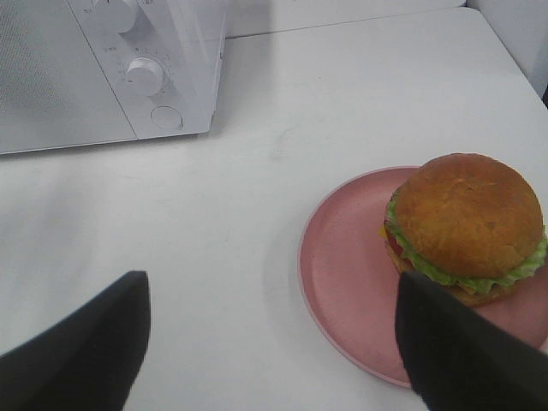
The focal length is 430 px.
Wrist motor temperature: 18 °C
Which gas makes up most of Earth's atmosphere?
Nitrogen
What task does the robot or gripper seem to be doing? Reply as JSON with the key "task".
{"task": "picking up or placing a burger on a plate"}
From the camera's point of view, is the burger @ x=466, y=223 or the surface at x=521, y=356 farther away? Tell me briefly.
The more distant is the burger @ x=466, y=223.
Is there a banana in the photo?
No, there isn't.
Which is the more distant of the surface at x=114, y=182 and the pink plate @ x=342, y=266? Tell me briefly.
I'd go with the surface at x=114, y=182.
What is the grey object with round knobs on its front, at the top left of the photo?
It looks like a grey appliance or a toy version of one, such as a stove or oven.
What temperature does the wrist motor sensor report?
18 °C
